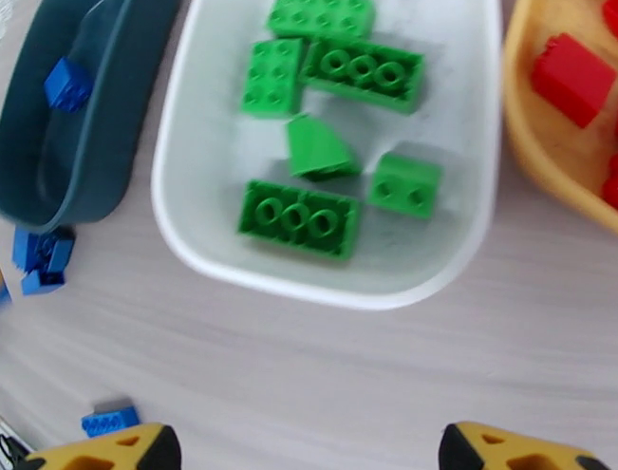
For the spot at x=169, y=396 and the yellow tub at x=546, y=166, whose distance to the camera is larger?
The spot at x=169, y=396.
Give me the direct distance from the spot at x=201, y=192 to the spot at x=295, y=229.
2.3 inches.
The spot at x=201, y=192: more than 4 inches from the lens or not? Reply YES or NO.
YES.
